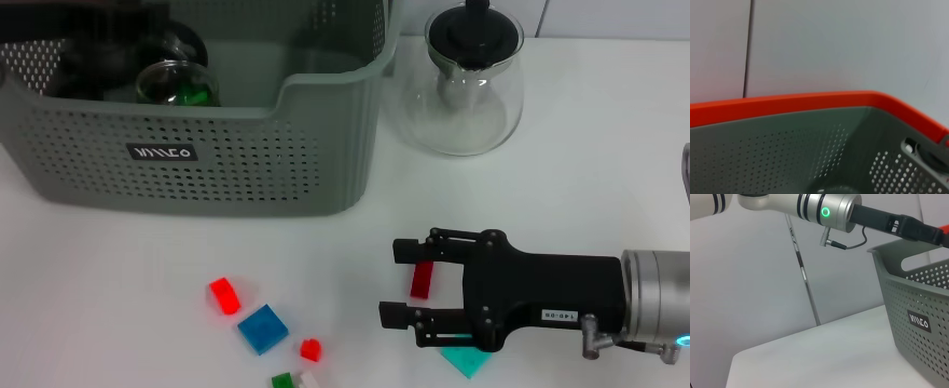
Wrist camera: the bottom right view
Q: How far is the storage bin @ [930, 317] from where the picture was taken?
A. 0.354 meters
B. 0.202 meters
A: A
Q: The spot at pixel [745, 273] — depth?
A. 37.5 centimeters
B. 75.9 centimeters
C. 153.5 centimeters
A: B
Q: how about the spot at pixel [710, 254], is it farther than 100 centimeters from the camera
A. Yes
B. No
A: B
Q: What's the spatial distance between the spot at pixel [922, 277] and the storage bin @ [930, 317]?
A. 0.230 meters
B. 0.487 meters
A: A
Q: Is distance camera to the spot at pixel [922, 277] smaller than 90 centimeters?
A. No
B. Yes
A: B
